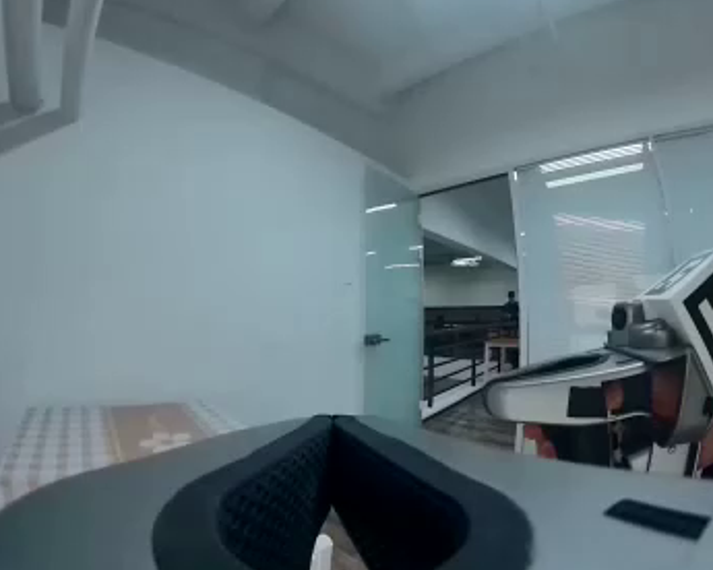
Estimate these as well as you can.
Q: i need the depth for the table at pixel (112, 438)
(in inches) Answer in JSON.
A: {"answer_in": 30.8}
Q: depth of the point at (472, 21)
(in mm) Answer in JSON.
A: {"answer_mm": 1967}
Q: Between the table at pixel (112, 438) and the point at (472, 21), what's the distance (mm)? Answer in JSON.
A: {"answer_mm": 3355}
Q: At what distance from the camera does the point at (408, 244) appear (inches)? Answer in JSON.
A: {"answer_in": 111.8}
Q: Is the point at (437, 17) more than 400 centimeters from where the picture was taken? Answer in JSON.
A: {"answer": false}
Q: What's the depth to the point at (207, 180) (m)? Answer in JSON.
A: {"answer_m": 1.498}
